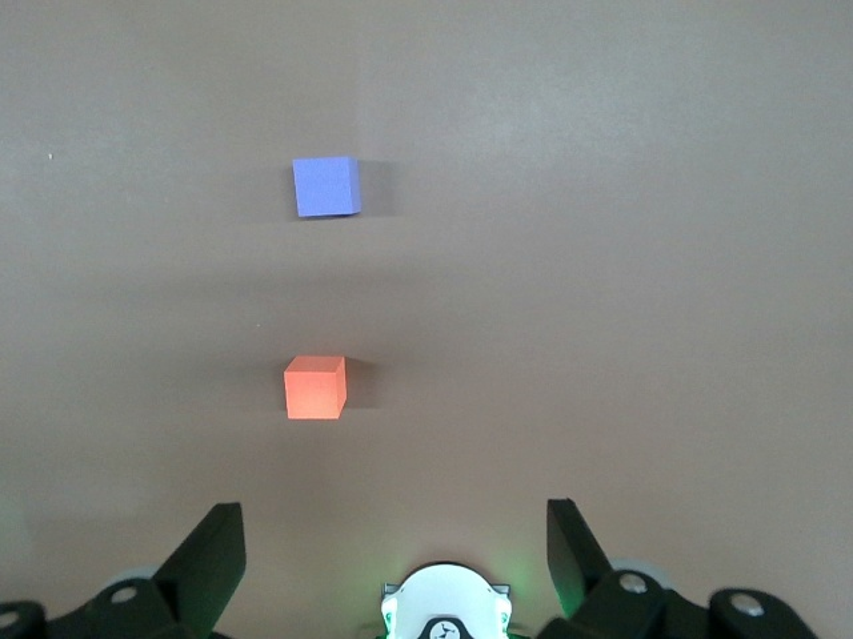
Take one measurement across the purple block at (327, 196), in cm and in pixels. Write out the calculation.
Real size ≈ 6.2 cm
Opposite edges: (325, 158), (329, 217)
Size in the image = √((329 − 325)² + (217 − 158)²) = 59 px
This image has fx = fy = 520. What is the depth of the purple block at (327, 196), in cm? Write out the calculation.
Distance = focal length × real size ÷ size in the image = 520 × 6.2 ÷ 59 = 54.6 cm
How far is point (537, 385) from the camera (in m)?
0.66
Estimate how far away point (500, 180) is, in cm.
59.6
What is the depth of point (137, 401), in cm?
68.5
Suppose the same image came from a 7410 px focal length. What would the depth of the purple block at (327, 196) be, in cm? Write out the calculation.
Distance = focal length × real size ÷ size in the image = 7410 × 6.2 ÷ 59 = 778.7 cm
